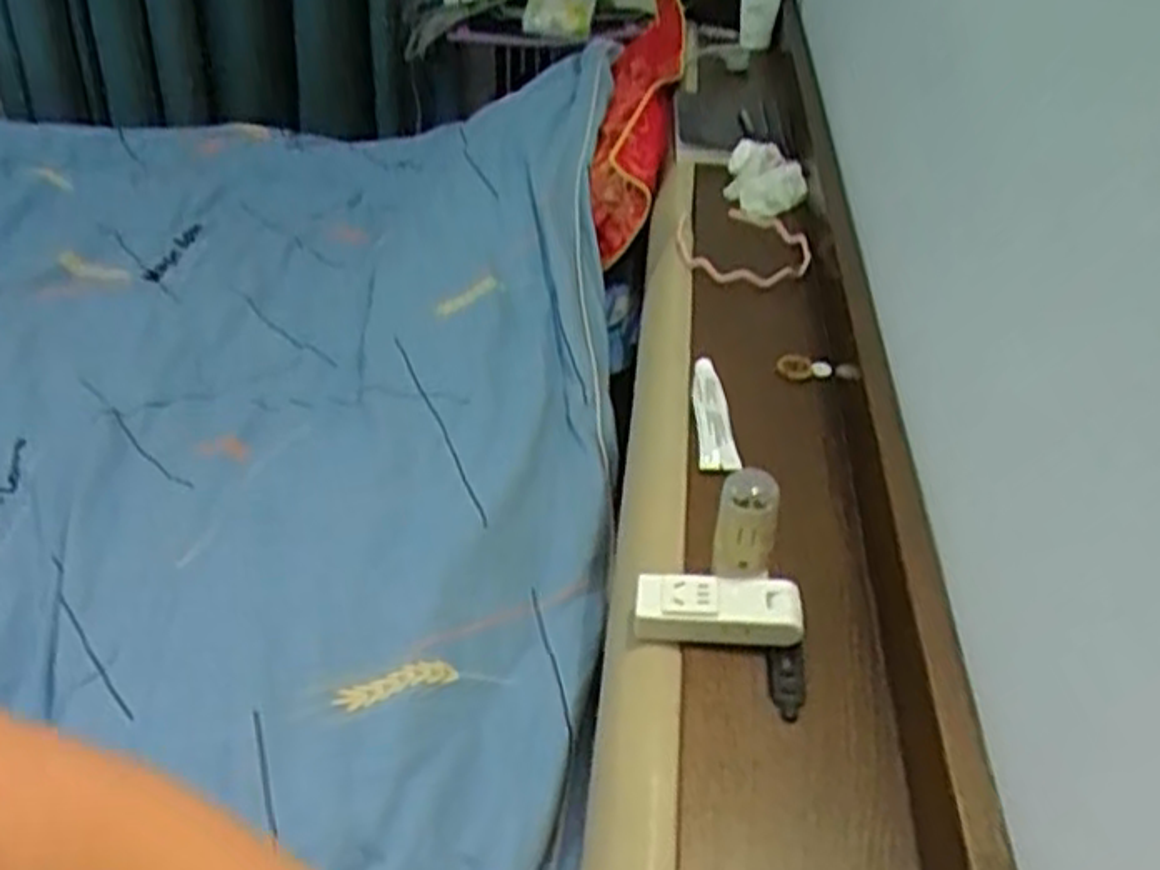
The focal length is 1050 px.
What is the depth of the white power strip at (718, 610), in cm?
60.6
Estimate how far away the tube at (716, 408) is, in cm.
77.0
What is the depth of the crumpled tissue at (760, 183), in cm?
112.8
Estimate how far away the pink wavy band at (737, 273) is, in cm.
102.1
